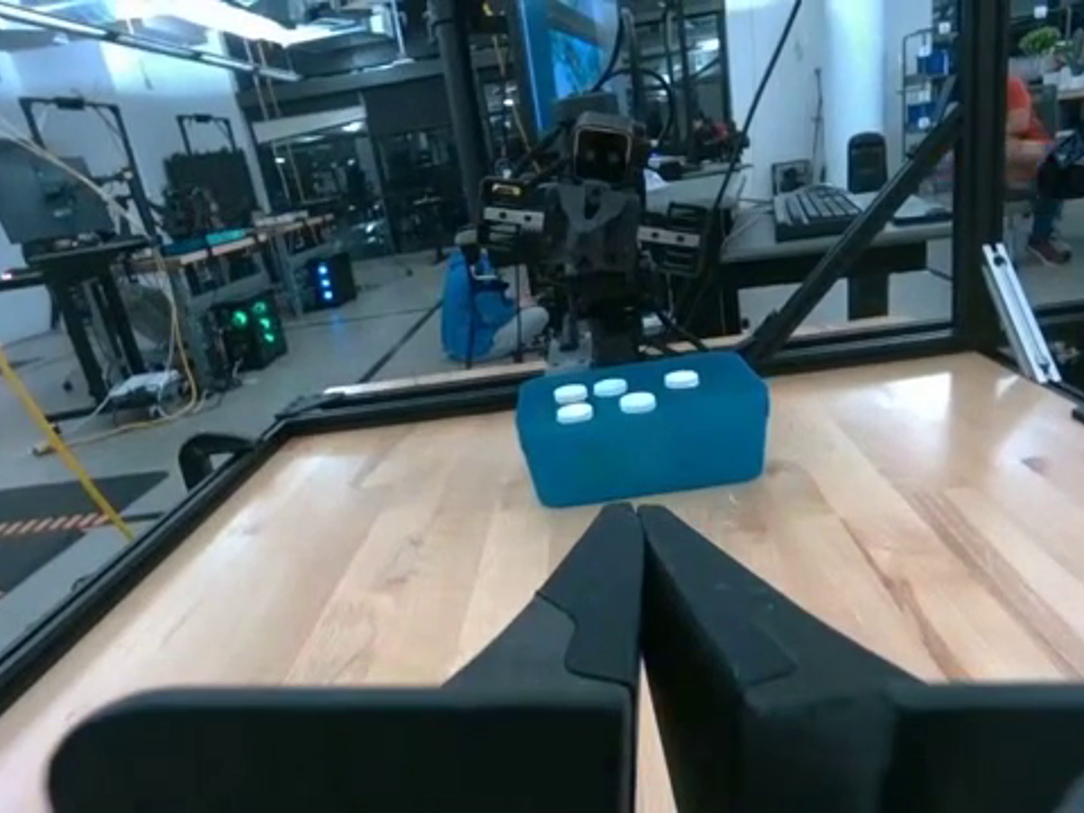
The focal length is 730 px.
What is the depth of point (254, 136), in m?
5.050
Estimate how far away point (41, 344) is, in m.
5.218
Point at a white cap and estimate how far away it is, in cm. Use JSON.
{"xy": [640, 403], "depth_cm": 54.2}
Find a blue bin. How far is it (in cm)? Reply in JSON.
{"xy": [685, 448], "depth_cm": 52.2}
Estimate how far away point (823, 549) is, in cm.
43.6
